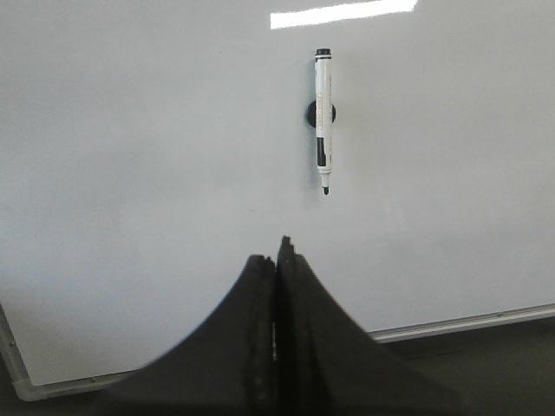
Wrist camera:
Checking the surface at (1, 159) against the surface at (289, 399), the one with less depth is the surface at (289, 399).
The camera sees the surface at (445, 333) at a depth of 50.4 centimetres.
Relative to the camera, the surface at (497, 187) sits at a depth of 45.9 centimetres.
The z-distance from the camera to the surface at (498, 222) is 47.1 centimetres.
